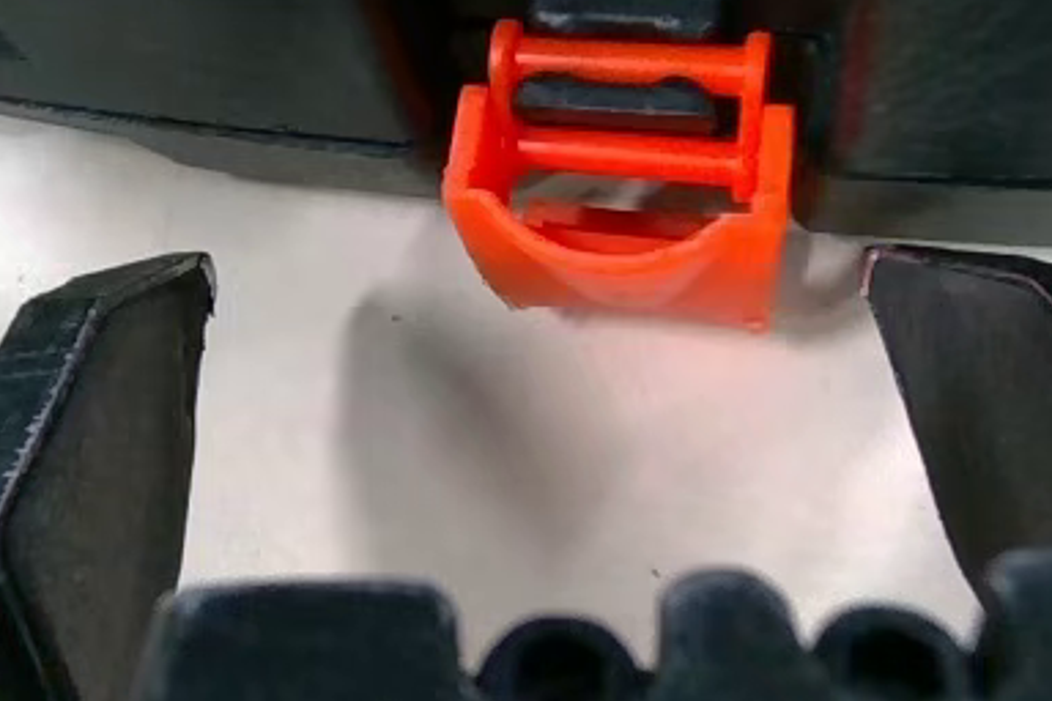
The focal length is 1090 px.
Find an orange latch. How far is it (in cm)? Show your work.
Location: (568, 256)
Endpoints: (452, 152), (788, 183)
Size in the image = √((788 − 452)² + (183 − 152)²) = 337 px
True size ≈ 2.8 cm
Distance from the camera = focal length × true size ÷ size in the image = 1090 × 2.8 ÷ 337 = 9.1 cm
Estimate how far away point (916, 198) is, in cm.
9.4
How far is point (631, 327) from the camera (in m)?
0.122
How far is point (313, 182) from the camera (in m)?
0.130
